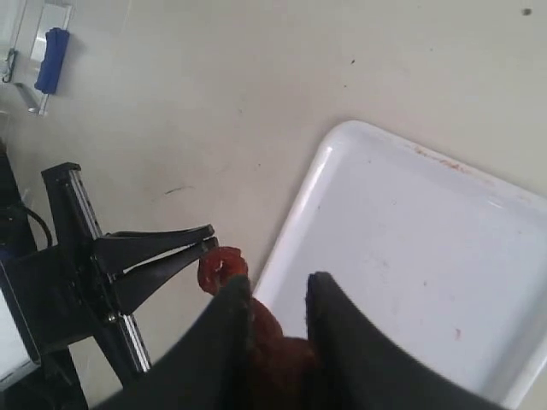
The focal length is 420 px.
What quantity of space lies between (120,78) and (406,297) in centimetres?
62.9

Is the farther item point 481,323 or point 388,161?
point 388,161

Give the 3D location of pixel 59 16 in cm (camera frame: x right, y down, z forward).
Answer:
(-58.2, -47.0, 116.4)

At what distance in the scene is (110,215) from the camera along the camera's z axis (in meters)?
0.659

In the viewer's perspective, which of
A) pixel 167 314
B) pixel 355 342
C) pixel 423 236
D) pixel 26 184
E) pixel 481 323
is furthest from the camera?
pixel 26 184

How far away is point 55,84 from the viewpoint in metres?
1.061

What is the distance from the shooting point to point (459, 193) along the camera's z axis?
25.1cm

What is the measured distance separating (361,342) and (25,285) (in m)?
0.260

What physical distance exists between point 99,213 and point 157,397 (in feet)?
2.244

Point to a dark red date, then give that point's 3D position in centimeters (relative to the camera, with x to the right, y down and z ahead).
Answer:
[286, 359], at (0.3, 4.0, 9.9)

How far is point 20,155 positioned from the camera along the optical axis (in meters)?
1.255

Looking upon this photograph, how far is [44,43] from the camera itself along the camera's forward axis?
124.6 cm

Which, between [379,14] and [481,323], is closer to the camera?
[481,323]

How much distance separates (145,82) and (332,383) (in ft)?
2.060

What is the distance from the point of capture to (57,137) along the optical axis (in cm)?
97.8

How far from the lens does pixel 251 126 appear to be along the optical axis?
1.382ft

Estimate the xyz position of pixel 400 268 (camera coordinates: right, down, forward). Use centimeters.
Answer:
(8.2, 5.2, 27.1)

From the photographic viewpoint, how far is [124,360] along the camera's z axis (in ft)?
0.861

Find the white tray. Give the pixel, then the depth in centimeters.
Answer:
[411, 256], 26.7 centimeters
